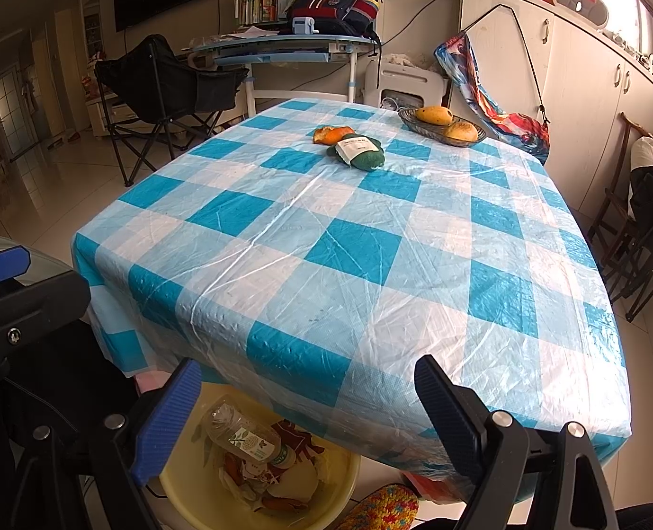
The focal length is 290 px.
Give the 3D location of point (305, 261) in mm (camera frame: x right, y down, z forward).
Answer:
(-14, -2, 189)

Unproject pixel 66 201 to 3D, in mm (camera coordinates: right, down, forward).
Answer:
(-1553, -423, 1202)

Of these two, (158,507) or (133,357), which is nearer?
(133,357)

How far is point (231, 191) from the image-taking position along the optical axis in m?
0.25

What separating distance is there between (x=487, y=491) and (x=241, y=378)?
17.5 centimetres

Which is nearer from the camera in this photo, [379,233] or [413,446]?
[413,446]

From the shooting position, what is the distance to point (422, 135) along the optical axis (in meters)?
0.40

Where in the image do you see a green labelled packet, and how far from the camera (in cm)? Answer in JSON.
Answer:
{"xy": [358, 151], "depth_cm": 28.3}

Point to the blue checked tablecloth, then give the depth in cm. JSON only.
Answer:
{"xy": [355, 249], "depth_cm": 20.0}

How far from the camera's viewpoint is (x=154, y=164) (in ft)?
4.21

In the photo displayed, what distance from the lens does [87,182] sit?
4.334 ft

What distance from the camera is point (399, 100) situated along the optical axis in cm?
114.7

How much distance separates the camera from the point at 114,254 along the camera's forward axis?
18.5 cm

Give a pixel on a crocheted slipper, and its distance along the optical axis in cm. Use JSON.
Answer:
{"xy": [374, 515], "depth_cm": 31.5}

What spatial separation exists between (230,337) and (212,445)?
0.33m

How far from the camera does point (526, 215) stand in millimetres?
257

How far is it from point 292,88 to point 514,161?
1442mm

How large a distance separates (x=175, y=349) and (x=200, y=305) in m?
0.09

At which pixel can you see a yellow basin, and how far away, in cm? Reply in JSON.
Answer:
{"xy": [194, 500], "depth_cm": 21.6}

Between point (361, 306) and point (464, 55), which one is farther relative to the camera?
point (464, 55)

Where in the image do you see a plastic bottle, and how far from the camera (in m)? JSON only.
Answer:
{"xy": [246, 436], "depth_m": 0.303}

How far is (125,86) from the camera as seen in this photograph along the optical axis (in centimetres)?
78.5
